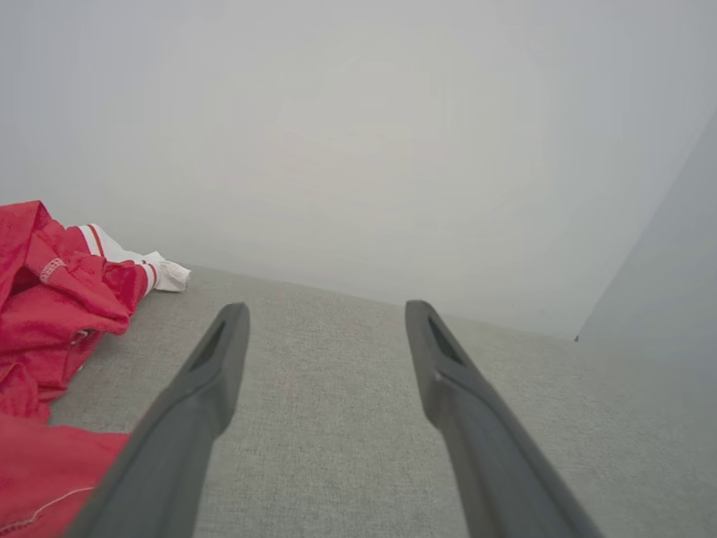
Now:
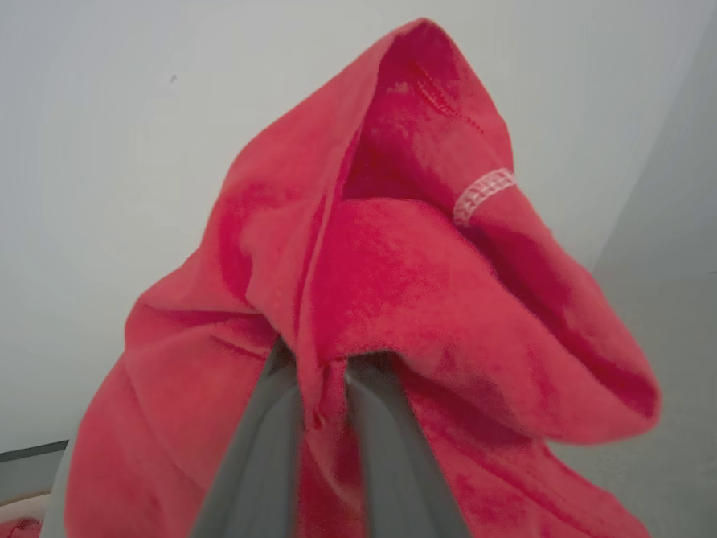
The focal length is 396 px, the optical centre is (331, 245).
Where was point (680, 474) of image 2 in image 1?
[640, 457]
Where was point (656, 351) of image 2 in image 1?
[617, 352]
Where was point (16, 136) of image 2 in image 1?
out of view
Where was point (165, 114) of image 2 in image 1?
out of view
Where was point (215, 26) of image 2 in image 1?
out of view
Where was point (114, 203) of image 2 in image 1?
[80, 43]
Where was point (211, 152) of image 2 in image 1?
[194, 20]
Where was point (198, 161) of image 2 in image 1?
[178, 25]
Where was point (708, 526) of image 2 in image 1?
[676, 518]
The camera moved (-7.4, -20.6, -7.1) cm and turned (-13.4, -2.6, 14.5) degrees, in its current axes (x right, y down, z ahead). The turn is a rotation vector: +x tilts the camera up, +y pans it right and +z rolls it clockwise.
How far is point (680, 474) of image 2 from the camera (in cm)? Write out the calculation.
Same point in image 1: (640, 457)
Lens distortion: too large to triangulate
Depth: about 38.1 cm
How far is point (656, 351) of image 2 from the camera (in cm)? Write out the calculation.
Same point in image 1: (617, 352)
Lens distortion: too large to triangulate
Depth: about 50.2 cm
